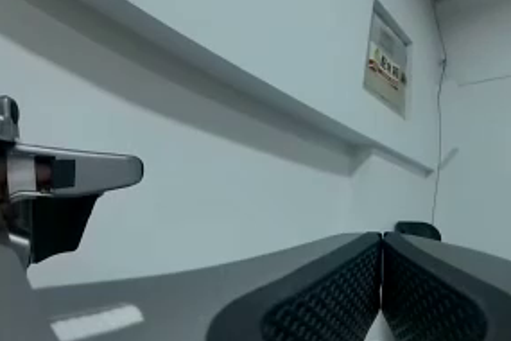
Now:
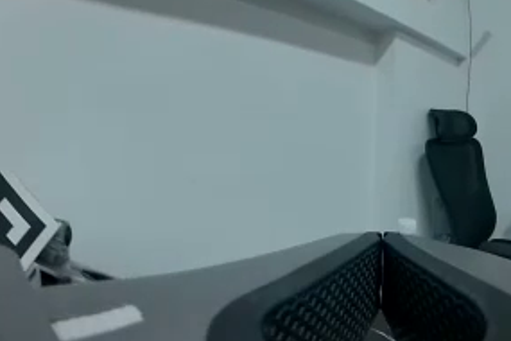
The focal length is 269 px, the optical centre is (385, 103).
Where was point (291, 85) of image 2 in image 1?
[271, 194]
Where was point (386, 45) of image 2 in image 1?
[362, 160]
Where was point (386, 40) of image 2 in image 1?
[363, 155]
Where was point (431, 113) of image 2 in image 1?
[398, 225]
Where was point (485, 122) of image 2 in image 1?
[446, 230]
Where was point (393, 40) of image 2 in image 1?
[369, 156]
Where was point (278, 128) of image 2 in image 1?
[254, 234]
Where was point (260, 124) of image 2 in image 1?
[238, 229]
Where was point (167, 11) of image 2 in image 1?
[170, 112]
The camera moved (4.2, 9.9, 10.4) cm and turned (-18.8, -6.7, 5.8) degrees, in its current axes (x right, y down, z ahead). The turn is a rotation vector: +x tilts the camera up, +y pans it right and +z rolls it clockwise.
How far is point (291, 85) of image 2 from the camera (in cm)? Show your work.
In image 1: (271, 194)
Lens distortion: too large to triangulate
Estimated depth ≈ 83.3 cm
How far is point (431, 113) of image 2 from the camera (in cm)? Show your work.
In image 1: (398, 225)
Lens distortion: too large to triangulate
Estimated depth ≈ 127.2 cm
